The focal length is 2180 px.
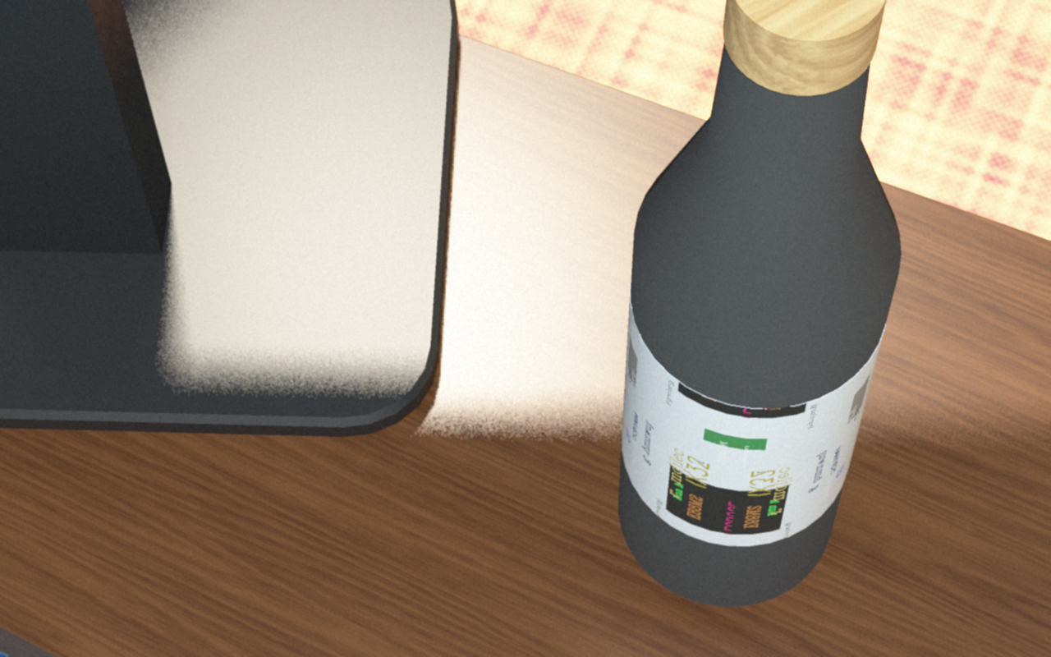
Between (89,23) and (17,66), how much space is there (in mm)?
29

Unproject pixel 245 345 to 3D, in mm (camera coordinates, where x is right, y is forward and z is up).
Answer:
(-80, 625, -5)

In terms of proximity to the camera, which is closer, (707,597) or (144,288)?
(707,597)

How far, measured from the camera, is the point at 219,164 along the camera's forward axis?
656 mm

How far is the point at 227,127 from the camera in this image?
2.175 ft

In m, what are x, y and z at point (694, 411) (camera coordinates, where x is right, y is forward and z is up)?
(0.039, 0.504, -0.019)

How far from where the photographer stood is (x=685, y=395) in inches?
19.72

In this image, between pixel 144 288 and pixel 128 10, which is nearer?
pixel 144 288

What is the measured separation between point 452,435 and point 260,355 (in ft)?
0.20

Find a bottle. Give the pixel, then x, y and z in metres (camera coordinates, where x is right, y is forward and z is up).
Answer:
(757,310), at (0.050, 0.466, 0.004)

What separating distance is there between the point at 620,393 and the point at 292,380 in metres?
0.09

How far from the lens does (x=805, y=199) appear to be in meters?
0.45

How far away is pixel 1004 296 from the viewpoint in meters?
0.64

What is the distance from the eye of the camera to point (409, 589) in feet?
1.96

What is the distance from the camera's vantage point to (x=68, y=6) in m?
0.54

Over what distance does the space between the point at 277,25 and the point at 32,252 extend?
107 millimetres

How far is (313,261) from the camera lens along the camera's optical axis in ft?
2.10

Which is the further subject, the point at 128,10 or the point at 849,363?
the point at 128,10
